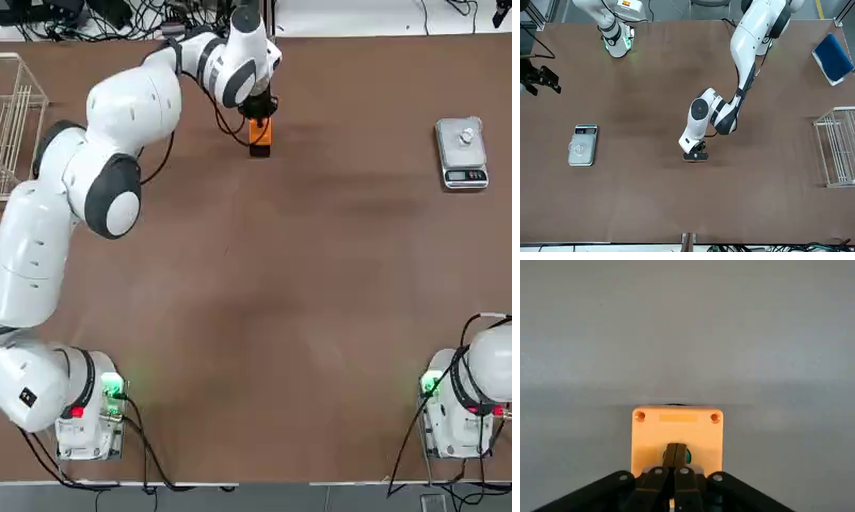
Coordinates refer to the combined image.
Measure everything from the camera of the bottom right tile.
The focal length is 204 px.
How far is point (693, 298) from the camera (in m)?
0.226
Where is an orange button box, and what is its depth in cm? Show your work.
Pixel: (651, 435)
Edges: (631, 441), (722, 441)
Apparent size = 722 - 631 = 91 px
Actual size ≈ 7.4 cm
Distance from the camera = focal length · actual size / apparent size = 204 · 7.4 / 91 = 16.6 cm
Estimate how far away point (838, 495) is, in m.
0.243
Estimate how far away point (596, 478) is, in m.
0.227
